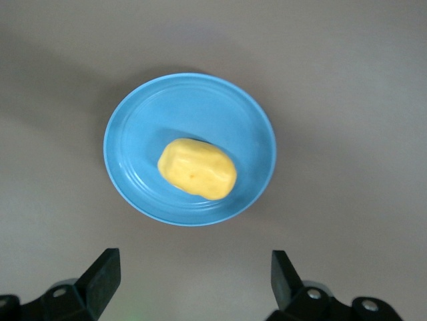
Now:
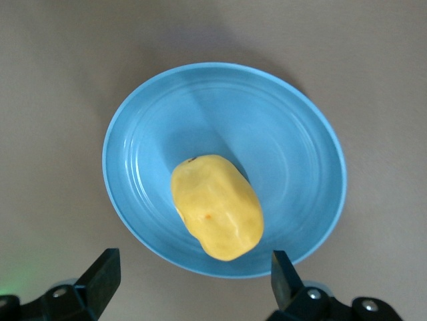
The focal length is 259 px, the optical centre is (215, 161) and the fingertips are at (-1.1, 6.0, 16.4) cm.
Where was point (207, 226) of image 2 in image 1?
[195, 182]
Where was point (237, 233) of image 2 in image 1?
[214, 174]
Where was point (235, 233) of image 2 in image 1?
[213, 174]
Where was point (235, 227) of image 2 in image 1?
[211, 171]
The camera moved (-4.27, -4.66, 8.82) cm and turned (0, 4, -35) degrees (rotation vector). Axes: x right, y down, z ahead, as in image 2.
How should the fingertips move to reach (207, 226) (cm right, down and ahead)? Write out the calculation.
Match in image 1: (195, 182)
Lens distortion: small
Without the rotation = (195, 182) rotated by (0, -4, 35) degrees = (169, 161)
Parallax in y = 161 − 226 = -65 px
Pixels from centre = 161 − 161 = 0 px
Depth = (focal length × move down − pixels from centre × move ahead) / parallax = (259 × (-4.66) − 0 × 8.82) / (-65) = (-1206.94 − 0) / (-65) = -1206.94 / (-65) = 18.6 cm
Right of the camera = (x − centre x) × depth / focal length = (207 − 215) × 18.6 / 259 = -0.6 cm
Down from the camera = (y − centre y) × depth / focal length = (226 − 161) × 18.6 / 259 = 4.7 cm
From the fingertips = (right, down, depth) − fingertips = (-0.6, 4.7, 18.6) − (-1.1, 6.0, 16.4) = (0.5, -1.3, 2.2) cm
Between the fingers? no
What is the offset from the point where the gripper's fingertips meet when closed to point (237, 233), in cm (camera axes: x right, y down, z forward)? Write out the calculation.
Match in image 1: (214, 174)
Lens distortion: small
Without the rotation = (214, 174) rotated by (0, -4, 35) degrees = (190, 166)
Parallax in y = 166 − 233 = -67 px
Pixels from centre = 166 − 161 = 5 px
Depth = (focal length × move down − pixels from centre × move ahead) / parallax = (259 × (-4.66) − 5 × 8.82) / (-67) = (-1206.94 − 44.1) / (-67) = -1251.04 / (-67) = 18.7 cm
Right of the camera = (x − centre x) × depth / focal length = (237 − 215) × 18.7 / 259 = 1.6 cm
Down from the camera = (y − centre y) × depth / focal length = (233 − 161) × 18.7 / 259 = 5.2 cm
From the fingertips = (right, down, depth) − fingertips = (1.6, 5.2, 18.7) − (-1.1, 6.0, 16.4) = (2.7, -0.8, 2.3) cm
Between the fingers? no
